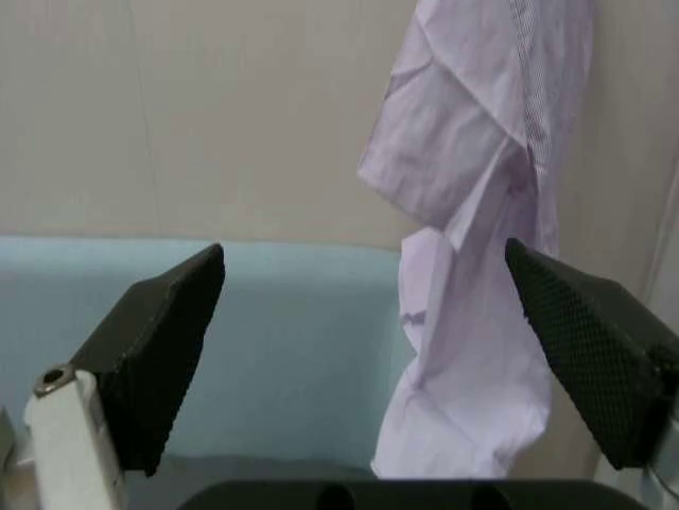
(1) What's the z-distance of the spot at <201, 447> from the camera? No need to be exact. Say it as you would aloud.
Solution: Eighty-seven centimetres.
(2) Say whether the spot at <538, 217> is located less than 92 centimetres from the camera that shot this.
Solution: Yes.
(3) How far is the spot at <500, 380> to the spot at <201, 447>? No need to be exact. Say it as you would aloud.
Solution: Seventy-three centimetres.
